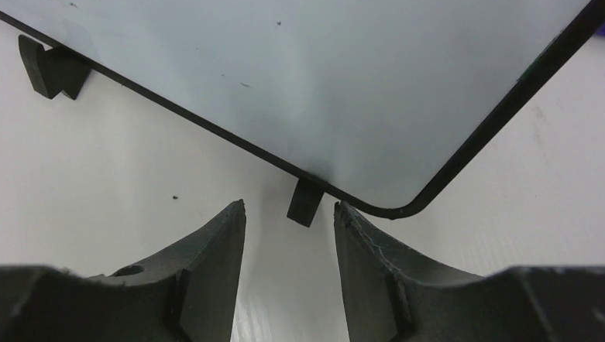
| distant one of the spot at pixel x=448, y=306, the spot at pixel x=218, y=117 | The spot at pixel x=218, y=117. |
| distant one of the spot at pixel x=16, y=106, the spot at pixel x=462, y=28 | The spot at pixel x=16, y=106. |
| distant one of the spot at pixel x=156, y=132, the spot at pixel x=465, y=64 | The spot at pixel x=156, y=132. |
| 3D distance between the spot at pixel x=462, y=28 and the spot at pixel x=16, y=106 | 9 inches. |
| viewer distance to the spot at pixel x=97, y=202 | 7 inches. |
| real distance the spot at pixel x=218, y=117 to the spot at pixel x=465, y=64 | 4 inches. |
